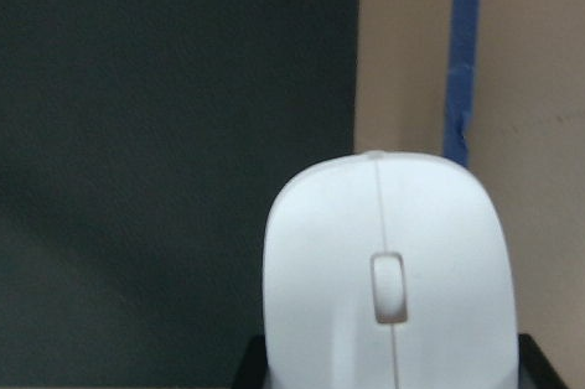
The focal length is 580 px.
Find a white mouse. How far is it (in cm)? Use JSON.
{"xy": [392, 338], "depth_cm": 13.1}
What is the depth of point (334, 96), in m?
0.21
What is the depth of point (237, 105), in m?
0.20
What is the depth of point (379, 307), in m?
0.13
